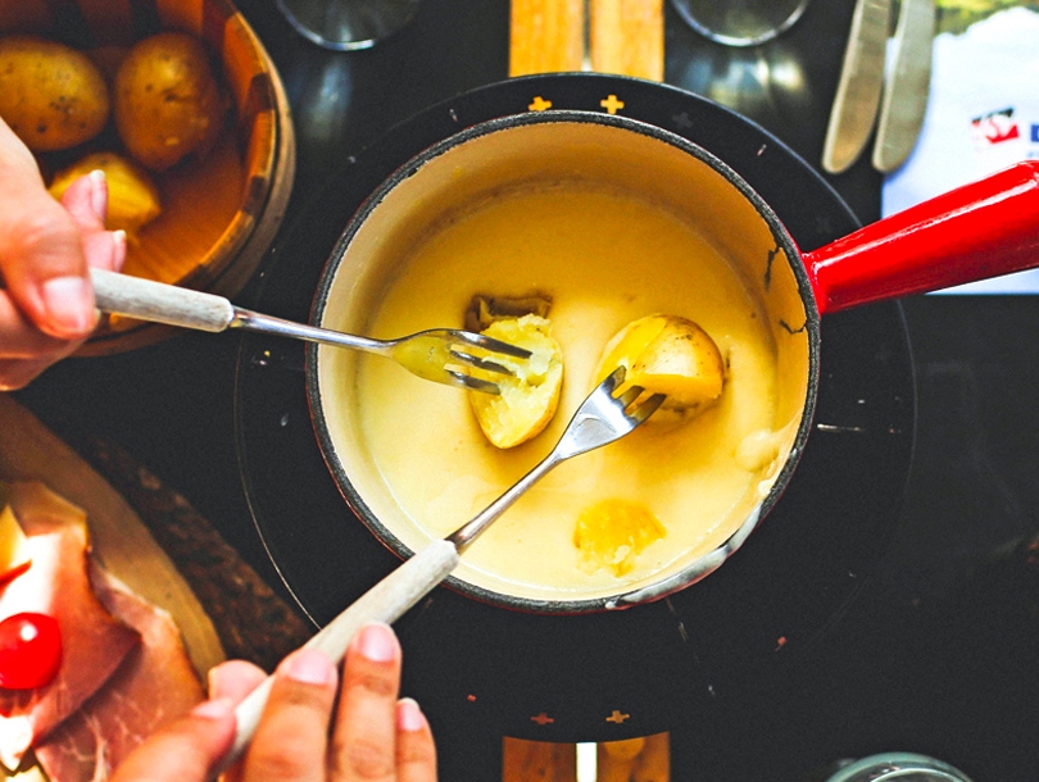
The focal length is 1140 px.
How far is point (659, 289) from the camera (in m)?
0.513
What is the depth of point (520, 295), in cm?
51.6
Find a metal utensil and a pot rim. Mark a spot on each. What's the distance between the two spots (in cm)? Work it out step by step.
Metal utensil: pixel (448, 551), depth ≈ 39.1 cm
Pot rim: pixel (698, 563), depth ≈ 41.8 cm
Gap across the image ≈ 9.0 cm
Depth gap = 41.8 − 39.1 = 2.7 cm
Total distance = √(gap across the image² + depth gap²) = √(9.0² + 2.7²) = 9.4 cm
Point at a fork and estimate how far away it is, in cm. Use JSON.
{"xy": [225, 316], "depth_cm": 40.0}
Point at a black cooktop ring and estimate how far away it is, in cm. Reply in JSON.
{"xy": [640, 639], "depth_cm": 50.3}
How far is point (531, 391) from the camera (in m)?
0.494
